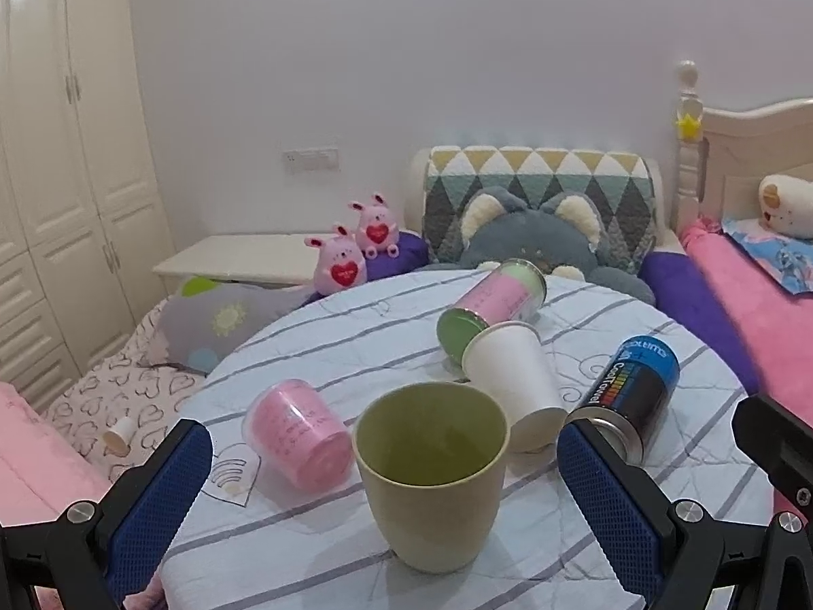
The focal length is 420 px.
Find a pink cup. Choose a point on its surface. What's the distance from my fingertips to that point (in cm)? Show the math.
Where the fingertips would meet: at (381, 410), depth ≈ 13.1 cm
Pink cup: at (290, 426), depth ≈ 27.0 cm
Forward = object depth - fingertip depth = 27.0 - 13.1 = 13.9 cm
Right of the fingertips ≈ -6.1 cm
Down from the fingertips ≈ 5.0 cm
Straight-line distance = sqrt(forward^2 + right^2 + down^2) = sqrt(13.9^2 + (-6.1)^2 + 5.0^2) = 16.0 cm
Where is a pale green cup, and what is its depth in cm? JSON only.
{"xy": [430, 445], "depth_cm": 23.4}
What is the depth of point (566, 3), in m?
0.881
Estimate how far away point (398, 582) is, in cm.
20.6
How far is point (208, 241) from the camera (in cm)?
172.3
